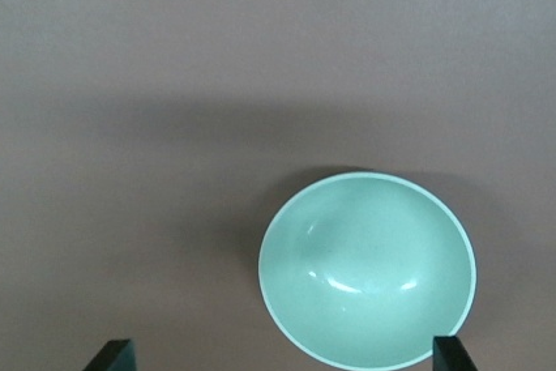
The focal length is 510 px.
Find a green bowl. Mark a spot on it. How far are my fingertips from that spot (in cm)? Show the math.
Where the fingertips would meet: at (285, 344), depth ≈ 16.4 cm
Green bowl: at (366, 265), depth ≈ 35.9 cm
Ahead = object depth − fingertip depth = 35.9 − 16.4 = 19.5 cm
Right of the fingertips ≈ 4.4 cm
Down from the fingertips ≈ 1.5 cm
Total distance = √(ahead² + right² + down²) = √(19.5² + 4.4² + 1.5²) = 20.0 cm
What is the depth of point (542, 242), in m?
0.346
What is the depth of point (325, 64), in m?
0.337
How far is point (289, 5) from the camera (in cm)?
33.1
